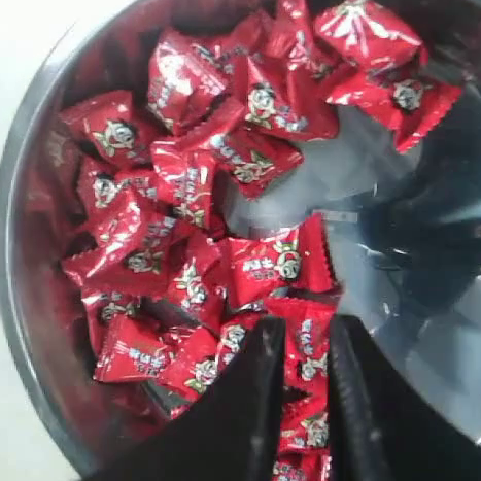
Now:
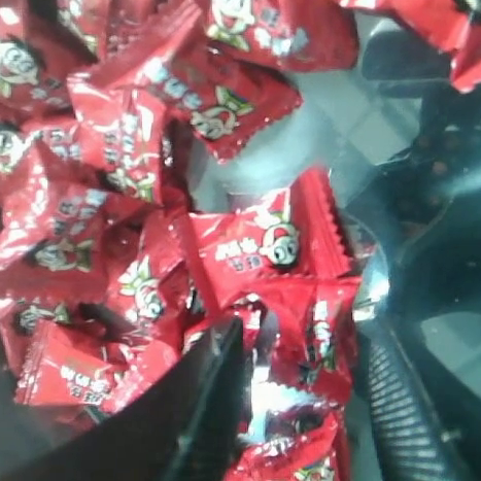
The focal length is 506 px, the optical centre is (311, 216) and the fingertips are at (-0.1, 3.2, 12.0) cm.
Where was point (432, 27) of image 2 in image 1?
[380, 116]
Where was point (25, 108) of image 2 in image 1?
[120, 164]
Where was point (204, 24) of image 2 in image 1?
[244, 113]
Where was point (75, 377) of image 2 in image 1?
[140, 356]
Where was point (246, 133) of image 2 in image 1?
[267, 180]
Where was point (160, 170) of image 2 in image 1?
[210, 204]
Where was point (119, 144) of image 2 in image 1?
[185, 187]
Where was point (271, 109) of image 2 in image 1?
[283, 164]
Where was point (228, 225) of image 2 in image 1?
[254, 248]
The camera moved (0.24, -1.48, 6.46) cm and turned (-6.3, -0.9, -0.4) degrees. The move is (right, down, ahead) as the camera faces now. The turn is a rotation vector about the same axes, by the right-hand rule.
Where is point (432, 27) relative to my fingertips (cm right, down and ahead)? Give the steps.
Same point in image 1: (380, 116)
Lens distortion: small
Without the rotation = (380, 116) rotated by (6.3, 0.9, 0.4) degrees = (391, 57)
Shift in x = 391 − 432 = -41 px
Pixels from centre = 391 − 311 = 80 px
Depth = (focal length × move right − pixels from centre × move ahead) / shift = (506 × 0.24 − 80 × 6.46) / (-41) = (121.44 − 516.8) / (-41) = -395.36 / (-41) = 9.6 cm
Right of the camera = (x − centre x) × depth / focal length = (432 − 311) × 9.6 / 506 = 2.3 cm
Down from the camera = (y − centre y) × depth / focal length = (27 − 216) × 9.6 / 506 = -3.6 cm
Offset = (right, down, depth) − fingertips = (2.3, -3.6, 9.6) − (-0.1, 3.2, 12.0) = (2.4, -6.8, -2.4) cm
Would closing now pinch that exact spot? no
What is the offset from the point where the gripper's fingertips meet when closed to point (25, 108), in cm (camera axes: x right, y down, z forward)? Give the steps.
Same point in image 1: (120, 164)
Lens distortion: small
Without the rotation = (120, 164) rotated by (6.3, 0.9, 0.4) degrees = (126, 106)
Shift in x = 126 − 25 = 101 px
Pixels from centre = 126 − 311 = -185 px
Depth = (focal length × move right − pixels from centre × move ahead) / shift = (506 × 0.24 − (-185) × 6.46) / 101 = (121.44 − (-1195.1)) / 101 = 1316.54 / 101 = 13.0 cm
Right of the camera = (x − centre x) × depth / focal length = (25 − 311) × 13.0 / 506 = -7.3 cm
Down from the camera = (y − centre y) × depth / focal length = (108 − 216) × 13.0 / 506 = -2.8 cm
Offset = (right, down, depth) − fingertips = (-7.3, -2.8, 13.0) − (-0.1, 3.2, 12.0) = (-7.2, -6.0, 1.0) cm
Would closing now pinch that exact spot? no
